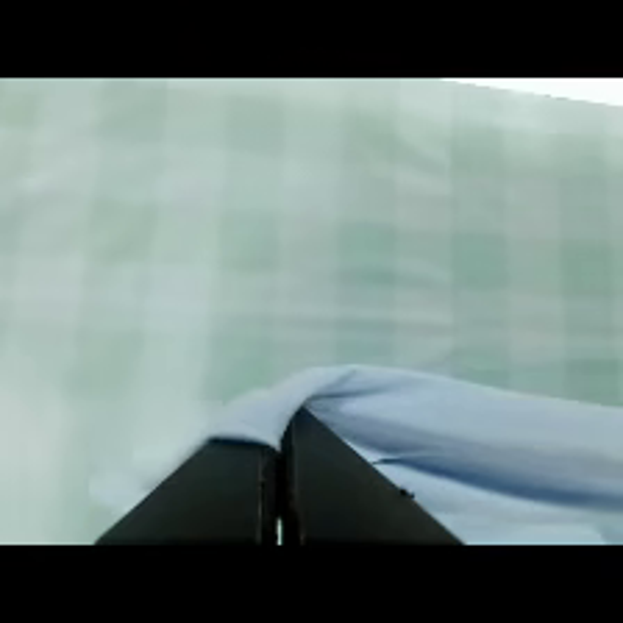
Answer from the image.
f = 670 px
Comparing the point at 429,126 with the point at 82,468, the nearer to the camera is the point at 82,468.
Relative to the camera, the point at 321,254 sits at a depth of four hundred thirty millimetres.
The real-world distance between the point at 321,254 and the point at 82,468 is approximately one hundred ninety-four millimetres.
